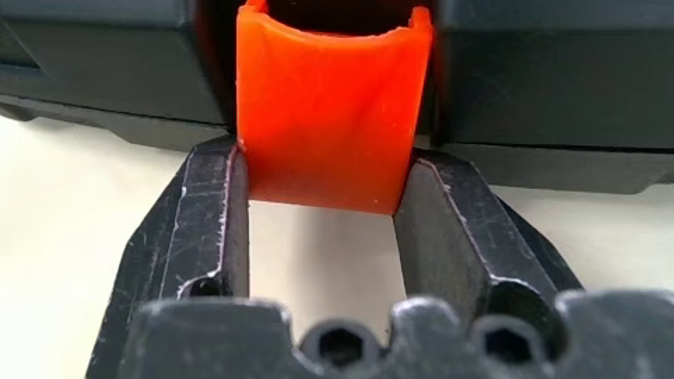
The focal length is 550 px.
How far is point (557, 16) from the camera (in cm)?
6.8
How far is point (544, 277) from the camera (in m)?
0.06
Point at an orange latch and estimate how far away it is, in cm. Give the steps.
Location: (329, 102)
Edge pixels: (237, 96), (417, 111)
Span in pixels = √((417 − 237)² + (111 − 96)²) = 181 px
Physical span ≈ 2.8 cm
Depth = focal length × physical span ÷ span in pixels = 550 × 2.8 ÷ 181 = 8.5 cm
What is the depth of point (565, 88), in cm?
7.6
